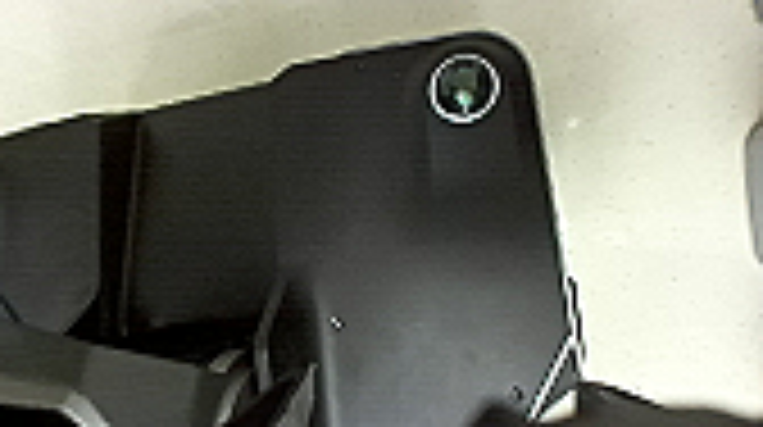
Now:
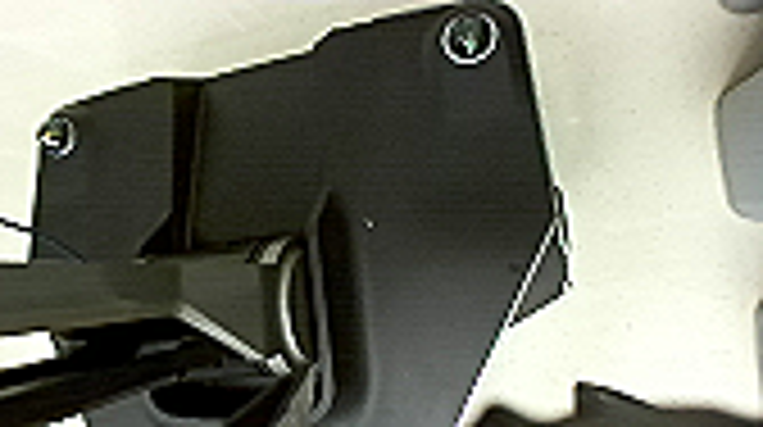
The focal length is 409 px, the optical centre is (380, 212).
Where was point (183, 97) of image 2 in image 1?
[114, 137]
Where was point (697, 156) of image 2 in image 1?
[720, 198]
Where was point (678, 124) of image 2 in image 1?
[701, 160]
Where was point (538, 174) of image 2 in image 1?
[546, 268]
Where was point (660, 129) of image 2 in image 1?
[680, 165]
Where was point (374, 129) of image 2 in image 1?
[342, 199]
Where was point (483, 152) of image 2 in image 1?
[478, 235]
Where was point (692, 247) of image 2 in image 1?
[709, 301]
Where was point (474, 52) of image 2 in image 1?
[470, 109]
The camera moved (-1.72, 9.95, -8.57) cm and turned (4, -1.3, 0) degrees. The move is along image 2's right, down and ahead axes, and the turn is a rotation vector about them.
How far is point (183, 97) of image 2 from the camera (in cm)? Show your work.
Match in image 1: (114, 137)
Lens distortion: small
With the camera's turn undone = (114, 137) rotated by (-4, 1.3, 0) degrees = (130, 167)
Parallax in y = 167 - 97 = 70 px
Pixels from centre = 167 - 212 = -45 px
Depth = (focal length * move down - pixels from centre * move ahead) / parallax = (409 * 9.95 - (-45) * (-8.57)) / 70 = (4069.55 - 385.65) / 70 = 3683.9 / 70 = 52.6 cm
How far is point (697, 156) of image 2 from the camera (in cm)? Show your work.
Match in image 1: (720, 198)
Lens distortion: small
With the camera's turn undone = (720, 198) rotated by (-4, 1.3, 0) degrees = (736, 227)
Parallax in y = 227 - 156 = 71 px
Pixels from centre = 227 - 212 = 15 px
Depth = (focal length * move down - pixels from centre * move ahead) / parallax = (409 * 9.95 - 15 * (-8.57)) / 71 = (4069.55 - (-128.55)) / 71 = 4198.1 / 71 = 59.1 cm
